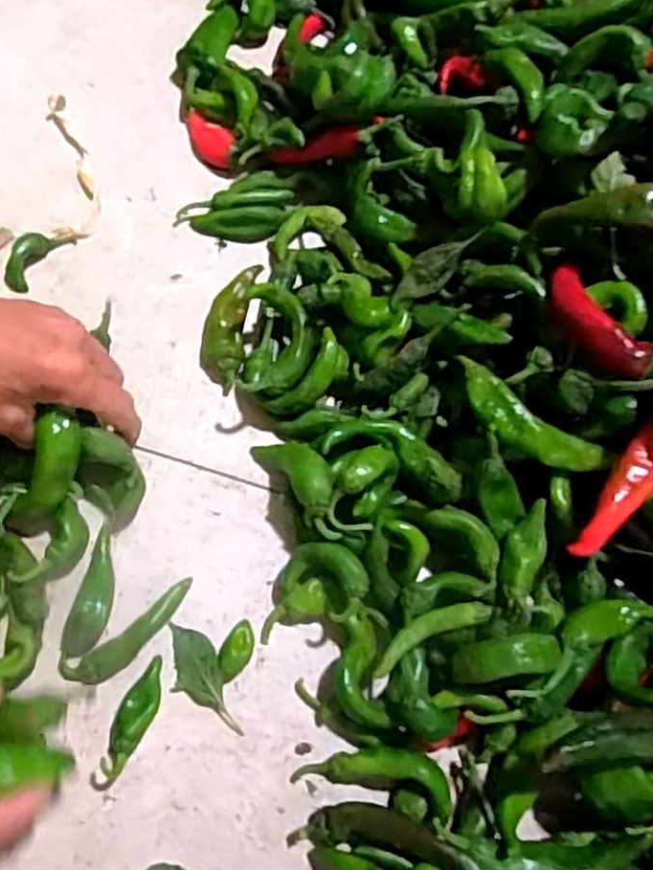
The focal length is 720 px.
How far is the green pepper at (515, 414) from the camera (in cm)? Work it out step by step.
Opposite edges: (459, 361), (605, 462)
Physical span ≈ 10.0 cm
Span in pixels = sqrt((605 - 459)^2 + (462 - 361)^2) = 178 px
Distance = focal length * physical span / span in pixels = 720 * 10.0 / 178 = 40.4 cm
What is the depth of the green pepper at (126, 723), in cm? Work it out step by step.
Opposite edges: (162, 661), (91, 785)
Physical span ≈ 8.0 cm
Span in pixels = sqrt((162 - 91)^2 + (785 - 661)^2) = 143 px
Distance = focal length * physical span / span in pixels = 720 * 8.0 / 143 = 40.3 cm
